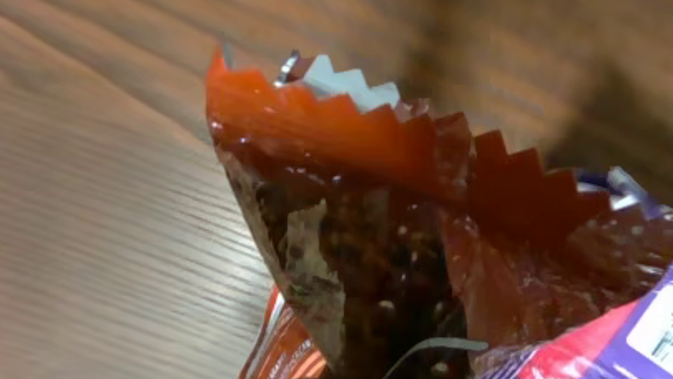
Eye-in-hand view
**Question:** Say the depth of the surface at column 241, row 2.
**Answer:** 18.0 cm

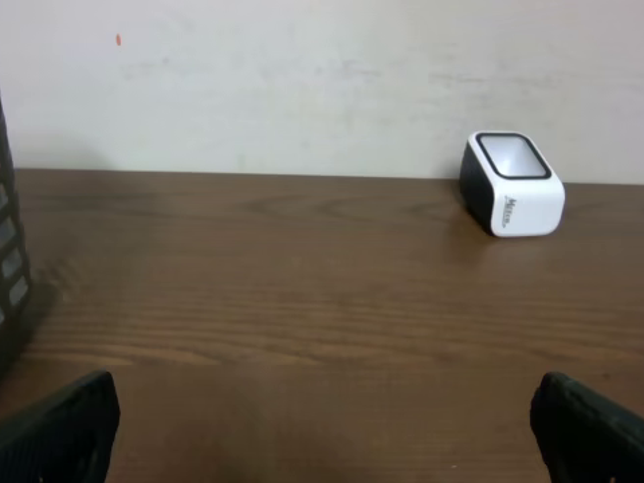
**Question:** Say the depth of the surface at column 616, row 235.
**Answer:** 51.6 cm

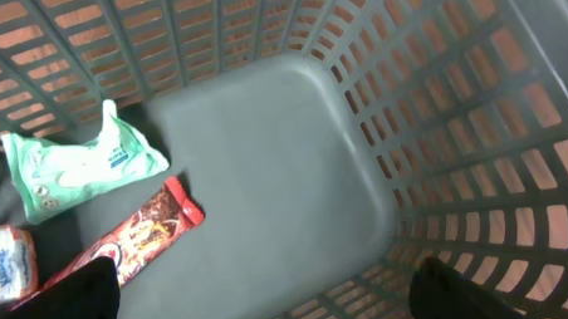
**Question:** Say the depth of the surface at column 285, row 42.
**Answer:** 39.2 cm

